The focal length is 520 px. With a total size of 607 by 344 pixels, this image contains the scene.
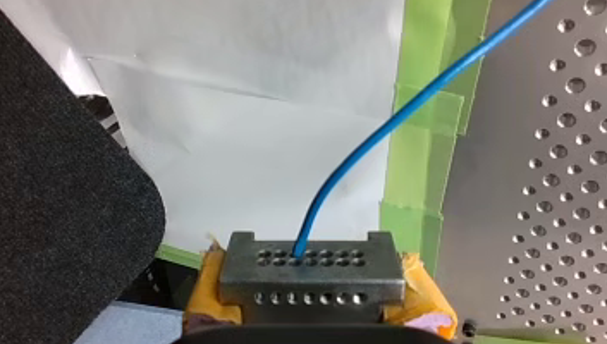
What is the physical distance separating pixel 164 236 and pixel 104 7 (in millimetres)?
219

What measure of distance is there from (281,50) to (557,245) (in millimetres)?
213

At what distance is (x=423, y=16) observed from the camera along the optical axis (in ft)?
0.891

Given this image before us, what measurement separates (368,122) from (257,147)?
0.097m

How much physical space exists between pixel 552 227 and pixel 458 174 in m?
0.065

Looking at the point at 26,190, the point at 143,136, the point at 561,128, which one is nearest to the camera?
the point at 561,128

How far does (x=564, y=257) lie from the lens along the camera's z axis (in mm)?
331

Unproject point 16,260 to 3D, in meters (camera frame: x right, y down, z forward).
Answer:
(-0.230, 0.071, 0.412)

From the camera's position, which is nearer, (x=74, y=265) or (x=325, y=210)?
(x=325, y=210)

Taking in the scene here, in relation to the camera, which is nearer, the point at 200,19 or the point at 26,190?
the point at 200,19

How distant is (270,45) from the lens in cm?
32.9

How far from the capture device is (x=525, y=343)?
387mm

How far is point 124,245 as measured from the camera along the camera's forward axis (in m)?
0.474

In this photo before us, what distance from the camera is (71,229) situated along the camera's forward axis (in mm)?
449

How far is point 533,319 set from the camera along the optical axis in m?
0.369

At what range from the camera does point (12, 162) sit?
0.418 m

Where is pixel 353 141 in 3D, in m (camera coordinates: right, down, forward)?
(0.033, -0.020, 0.343)

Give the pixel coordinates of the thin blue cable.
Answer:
[382,128]
